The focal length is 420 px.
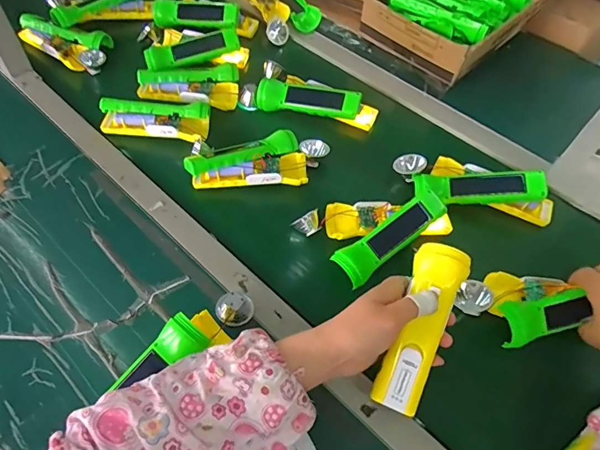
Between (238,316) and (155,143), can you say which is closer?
(238,316)

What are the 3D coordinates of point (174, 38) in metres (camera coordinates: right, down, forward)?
(-0.233, -0.342, 0.774)

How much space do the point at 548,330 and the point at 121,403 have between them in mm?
453

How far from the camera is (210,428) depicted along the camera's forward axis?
0.327 meters

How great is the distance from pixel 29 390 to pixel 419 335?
40.9 cm

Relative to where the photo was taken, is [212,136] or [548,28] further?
[548,28]

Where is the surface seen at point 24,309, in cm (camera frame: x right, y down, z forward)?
(-32.9, 10.1, 46.7)

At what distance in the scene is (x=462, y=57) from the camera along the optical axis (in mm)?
697

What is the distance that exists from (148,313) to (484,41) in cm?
64.9

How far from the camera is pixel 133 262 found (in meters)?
0.505

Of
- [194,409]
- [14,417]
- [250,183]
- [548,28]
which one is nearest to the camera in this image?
[194,409]

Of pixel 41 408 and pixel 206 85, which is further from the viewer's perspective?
pixel 206 85

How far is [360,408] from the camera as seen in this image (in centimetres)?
43.9

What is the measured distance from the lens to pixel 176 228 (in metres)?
0.553

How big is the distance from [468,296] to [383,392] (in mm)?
187

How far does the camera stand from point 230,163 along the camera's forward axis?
0.578 m

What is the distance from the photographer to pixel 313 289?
0.574 meters

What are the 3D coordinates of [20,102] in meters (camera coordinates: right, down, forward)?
(-0.431, -0.188, 0.621)

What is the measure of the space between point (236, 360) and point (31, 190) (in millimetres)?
416

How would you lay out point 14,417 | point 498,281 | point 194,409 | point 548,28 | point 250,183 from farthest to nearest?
point 548,28, point 250,183, point 498,281, point 14,417, point 194,409

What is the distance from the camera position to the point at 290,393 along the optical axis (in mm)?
337

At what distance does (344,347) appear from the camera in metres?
0.367

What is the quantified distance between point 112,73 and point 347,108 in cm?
43.7
